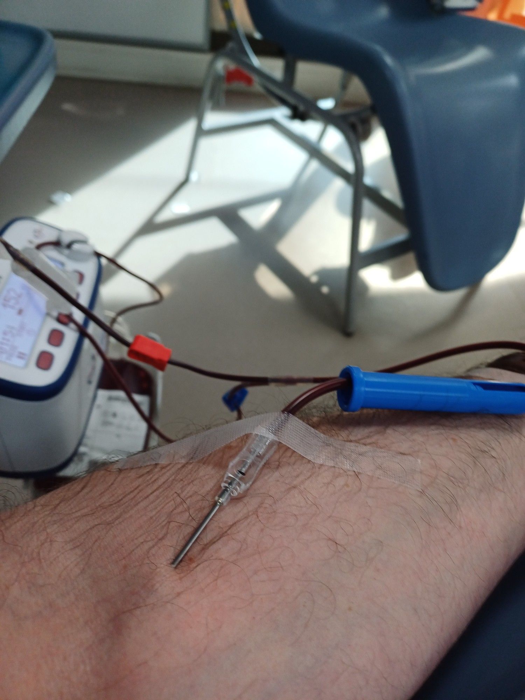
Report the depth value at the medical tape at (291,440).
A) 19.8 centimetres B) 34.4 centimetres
A) 19.8 centimetres
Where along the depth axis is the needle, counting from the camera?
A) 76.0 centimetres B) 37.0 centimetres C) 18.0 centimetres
C) 18.0 centimetres
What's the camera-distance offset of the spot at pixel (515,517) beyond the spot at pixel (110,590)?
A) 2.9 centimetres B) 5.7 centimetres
A) 2.9 centimetres
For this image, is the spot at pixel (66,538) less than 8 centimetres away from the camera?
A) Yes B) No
B) No
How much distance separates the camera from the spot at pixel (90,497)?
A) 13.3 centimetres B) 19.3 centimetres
B) 19.3 centimetres
